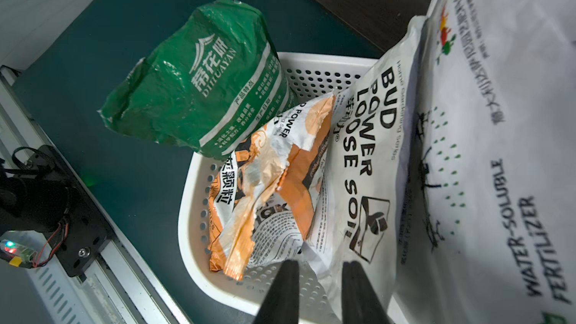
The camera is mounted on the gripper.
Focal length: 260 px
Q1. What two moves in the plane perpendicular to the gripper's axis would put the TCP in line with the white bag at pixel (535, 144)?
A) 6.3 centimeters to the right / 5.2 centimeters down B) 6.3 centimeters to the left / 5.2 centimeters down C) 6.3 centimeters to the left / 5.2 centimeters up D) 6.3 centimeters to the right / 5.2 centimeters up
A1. D) 6.3 centimeters to the right / 5.2 centimeters up

